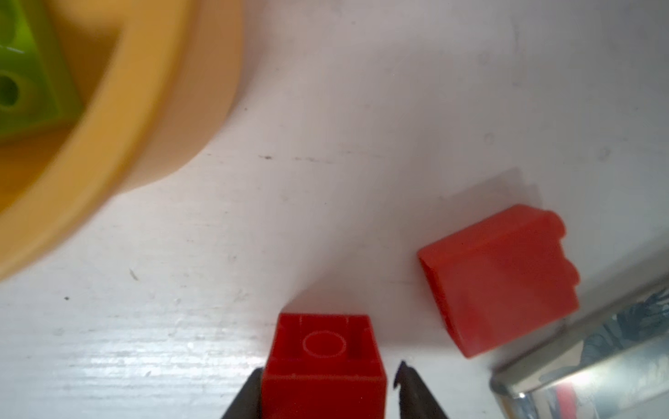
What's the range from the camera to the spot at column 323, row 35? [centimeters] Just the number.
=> 9.4
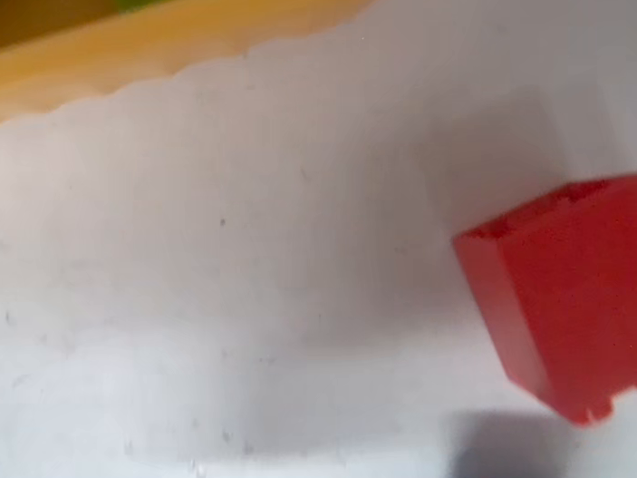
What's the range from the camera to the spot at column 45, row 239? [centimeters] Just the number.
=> 15.4
